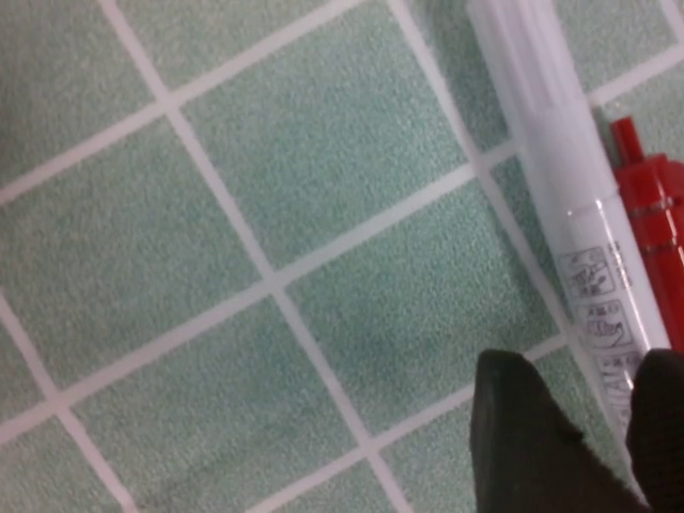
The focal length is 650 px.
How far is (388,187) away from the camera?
0.419ft

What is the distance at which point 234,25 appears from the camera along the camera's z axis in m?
0.124

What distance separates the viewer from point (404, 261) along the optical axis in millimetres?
129

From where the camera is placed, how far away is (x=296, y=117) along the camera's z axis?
0.126 m

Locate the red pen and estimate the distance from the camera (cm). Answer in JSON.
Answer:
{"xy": [655, 214], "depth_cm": 12.2}

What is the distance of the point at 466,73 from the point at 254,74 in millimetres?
42

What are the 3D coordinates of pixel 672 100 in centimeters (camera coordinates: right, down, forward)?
(6.8, -3.3, 13.1)

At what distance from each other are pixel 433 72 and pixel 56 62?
0.235ft

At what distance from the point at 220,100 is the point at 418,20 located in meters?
0.041

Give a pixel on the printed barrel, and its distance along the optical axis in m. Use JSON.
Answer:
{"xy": [583, 234], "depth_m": 0.121}

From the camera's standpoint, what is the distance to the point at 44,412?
0.411 ft

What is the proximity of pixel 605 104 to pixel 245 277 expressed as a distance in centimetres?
7.9

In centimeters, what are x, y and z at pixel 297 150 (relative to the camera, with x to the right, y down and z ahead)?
(-0.7, -2.2, 12.6)

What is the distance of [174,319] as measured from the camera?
0.414ft

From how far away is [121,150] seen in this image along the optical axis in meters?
0.124

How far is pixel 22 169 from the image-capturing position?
123 mm
